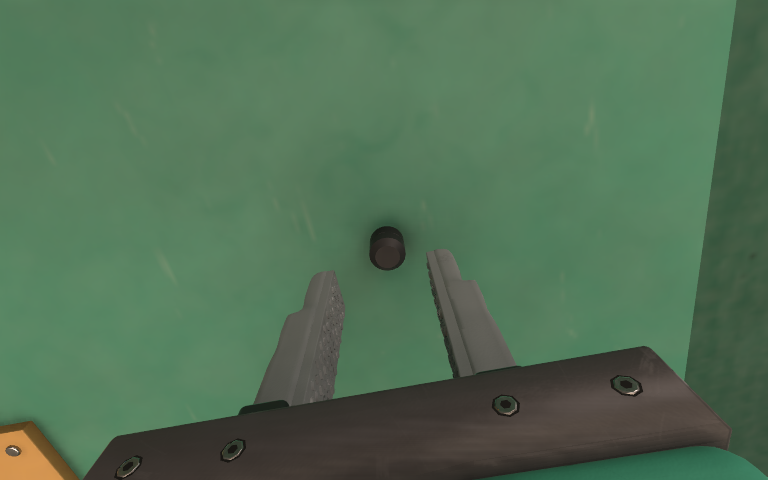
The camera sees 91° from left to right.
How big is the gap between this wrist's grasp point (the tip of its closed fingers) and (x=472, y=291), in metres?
0.050

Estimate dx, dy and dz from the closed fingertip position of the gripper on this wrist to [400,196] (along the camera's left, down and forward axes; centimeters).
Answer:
(-0.8, -4.0, 2.7)

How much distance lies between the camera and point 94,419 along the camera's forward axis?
0.249 meters

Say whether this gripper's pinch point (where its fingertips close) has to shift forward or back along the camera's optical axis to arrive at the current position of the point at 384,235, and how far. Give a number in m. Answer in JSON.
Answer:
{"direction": "forward", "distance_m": 0.022}

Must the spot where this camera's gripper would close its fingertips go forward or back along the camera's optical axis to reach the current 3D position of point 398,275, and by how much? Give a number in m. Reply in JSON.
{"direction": "forward", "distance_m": 0.045}

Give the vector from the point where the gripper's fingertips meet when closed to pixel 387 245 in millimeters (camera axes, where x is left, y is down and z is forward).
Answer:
(-2, -15, 17)

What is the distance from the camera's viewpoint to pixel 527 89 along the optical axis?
17.2cm

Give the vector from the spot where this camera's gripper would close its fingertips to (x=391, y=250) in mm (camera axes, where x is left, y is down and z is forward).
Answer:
(-3, -12, 18)

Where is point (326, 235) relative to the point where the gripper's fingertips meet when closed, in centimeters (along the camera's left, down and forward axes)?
(3.0, -2.0, 3.5)

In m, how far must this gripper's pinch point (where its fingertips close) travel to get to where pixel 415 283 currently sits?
0.051

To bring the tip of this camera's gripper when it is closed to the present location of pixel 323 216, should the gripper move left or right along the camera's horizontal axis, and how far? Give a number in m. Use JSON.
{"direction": "left", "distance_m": 0.031}

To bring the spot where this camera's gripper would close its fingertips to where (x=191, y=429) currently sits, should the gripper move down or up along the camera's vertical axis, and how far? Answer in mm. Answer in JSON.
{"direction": "down", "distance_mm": 21}

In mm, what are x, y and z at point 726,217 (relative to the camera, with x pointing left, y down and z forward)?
(-1011, -66, 1113)

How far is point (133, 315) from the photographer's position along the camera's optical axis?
0.712 feet

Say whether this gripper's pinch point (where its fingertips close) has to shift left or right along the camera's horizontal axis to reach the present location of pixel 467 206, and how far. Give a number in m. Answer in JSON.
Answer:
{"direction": "right", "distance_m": 0.043}

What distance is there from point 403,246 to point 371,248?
0.051ft

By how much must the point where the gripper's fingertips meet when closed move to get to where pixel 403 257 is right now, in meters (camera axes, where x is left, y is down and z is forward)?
(-0.009, -0.009, 0.022)

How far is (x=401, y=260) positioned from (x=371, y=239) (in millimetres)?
20

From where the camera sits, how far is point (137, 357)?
0.752 ft

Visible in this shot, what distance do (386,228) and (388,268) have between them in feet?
0.070
